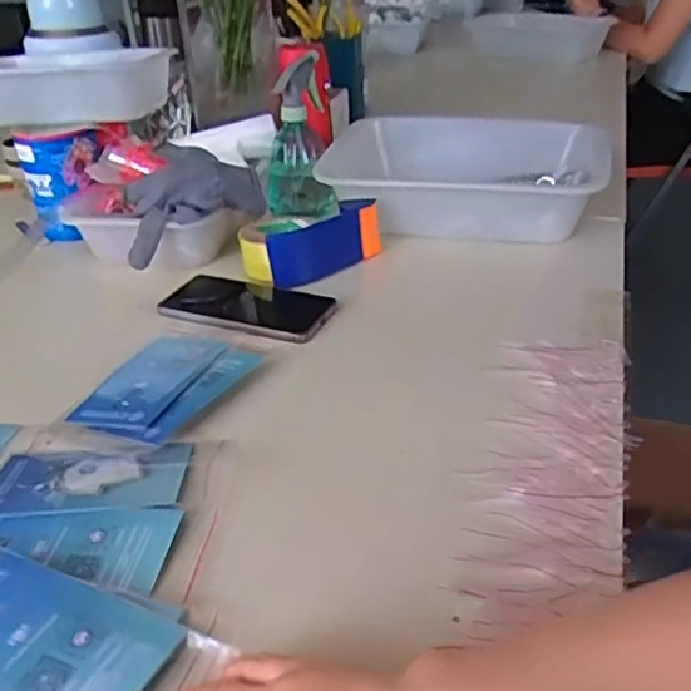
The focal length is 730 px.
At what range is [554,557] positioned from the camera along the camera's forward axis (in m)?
0.430

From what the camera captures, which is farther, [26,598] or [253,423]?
[253,423]

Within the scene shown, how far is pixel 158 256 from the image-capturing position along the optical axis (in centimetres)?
84.2

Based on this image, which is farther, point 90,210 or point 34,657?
point 90,210

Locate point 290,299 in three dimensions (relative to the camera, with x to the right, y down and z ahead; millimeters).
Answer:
(-56, -47, 751)

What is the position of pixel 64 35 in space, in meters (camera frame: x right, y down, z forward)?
(-0.386, -0.426, 1.054)

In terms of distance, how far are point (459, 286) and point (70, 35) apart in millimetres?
644

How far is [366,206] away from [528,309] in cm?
25.3

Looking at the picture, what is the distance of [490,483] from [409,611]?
11.6cm

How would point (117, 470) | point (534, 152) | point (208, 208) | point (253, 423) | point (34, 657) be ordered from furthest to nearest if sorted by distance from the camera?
1. point (534, 152)
2. point (208, 208)
3. point (253, 423)
4. point (117, 470)
5. point (34, 657)

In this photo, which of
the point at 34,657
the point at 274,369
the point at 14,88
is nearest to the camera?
the point at 34,657

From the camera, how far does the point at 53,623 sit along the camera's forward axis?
0.403 m

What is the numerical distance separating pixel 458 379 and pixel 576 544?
0.666 ft

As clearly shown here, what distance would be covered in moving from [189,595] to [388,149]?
739mm

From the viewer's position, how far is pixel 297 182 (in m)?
0.942

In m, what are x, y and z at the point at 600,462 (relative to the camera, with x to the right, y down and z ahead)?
(0.182, 0.083, 0.507)

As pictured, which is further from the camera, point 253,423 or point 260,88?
point 260,88

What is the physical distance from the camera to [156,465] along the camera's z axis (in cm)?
52.4

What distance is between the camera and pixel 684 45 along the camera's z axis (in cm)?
202.5

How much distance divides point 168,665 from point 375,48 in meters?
1.975

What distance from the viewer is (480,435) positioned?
53.7 centimetres

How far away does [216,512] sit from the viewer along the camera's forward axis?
1.588 ft

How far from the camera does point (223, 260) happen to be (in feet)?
2.828
